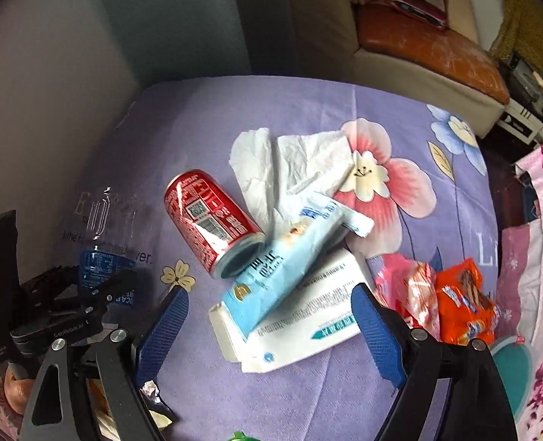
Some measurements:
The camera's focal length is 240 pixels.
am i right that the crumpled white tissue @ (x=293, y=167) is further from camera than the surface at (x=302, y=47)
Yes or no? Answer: no
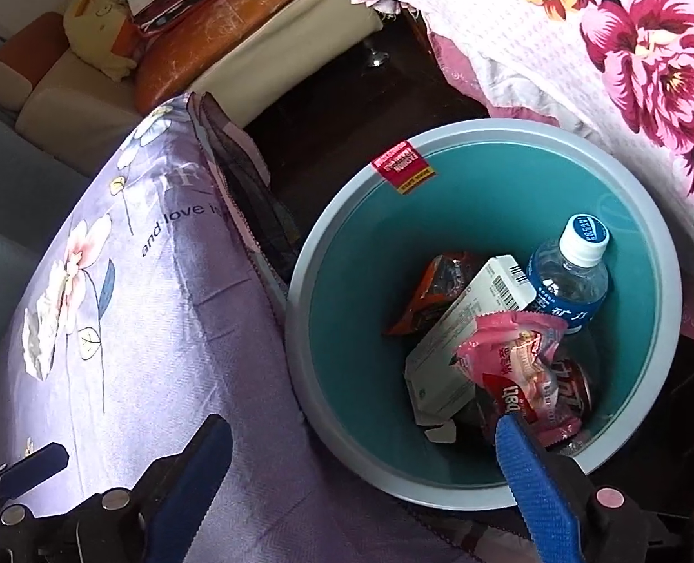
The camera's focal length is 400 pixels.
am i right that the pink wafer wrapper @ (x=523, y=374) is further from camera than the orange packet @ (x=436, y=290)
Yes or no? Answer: no
